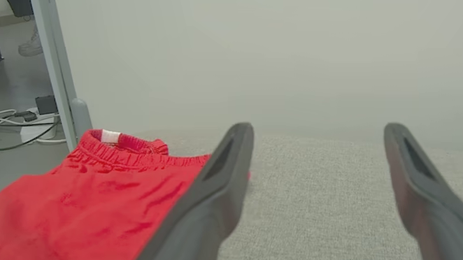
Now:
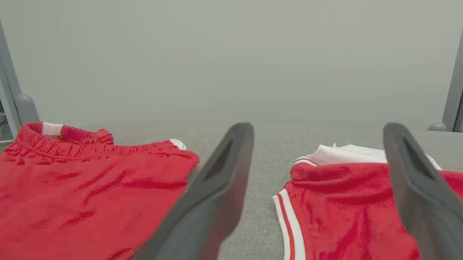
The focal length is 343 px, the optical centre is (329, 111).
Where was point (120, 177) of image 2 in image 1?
[177, 189]
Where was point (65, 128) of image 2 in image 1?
[122, 136]
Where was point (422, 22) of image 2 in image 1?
out of view
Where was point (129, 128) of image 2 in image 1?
[180, 137]
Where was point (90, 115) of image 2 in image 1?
[138, 120]
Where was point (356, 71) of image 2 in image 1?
[398, 87]
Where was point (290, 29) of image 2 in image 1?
[334, 43]
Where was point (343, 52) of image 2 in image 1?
[385, 67]
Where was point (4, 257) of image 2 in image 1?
out of view
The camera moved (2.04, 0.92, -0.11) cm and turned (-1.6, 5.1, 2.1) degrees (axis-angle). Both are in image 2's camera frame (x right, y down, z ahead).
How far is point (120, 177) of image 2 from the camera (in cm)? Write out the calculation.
In image 1: (177, 189)
Lens distortion: small
With the camera's turn undone = (177, 189) rotated by (1.6, -5.1, -2.1) degrees = (143, 189)
Disparity in x = 143 - 120 = 23 px
Pixels from centre = 143 - 329 = -186 px
Depth = (focal length * move right - pixels from centre * move ahead) / disparity = (343 * 2.04 - (-186) * (-0.11)) / 23 = (699.72 - 20.46) / 23 = 679.26 / 23 = 29.5 cm
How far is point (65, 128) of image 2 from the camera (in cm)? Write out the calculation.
In image 1: (122, 136)
Lens distortion: too large to triangulate
Estimated depth ~ 38.8 cm
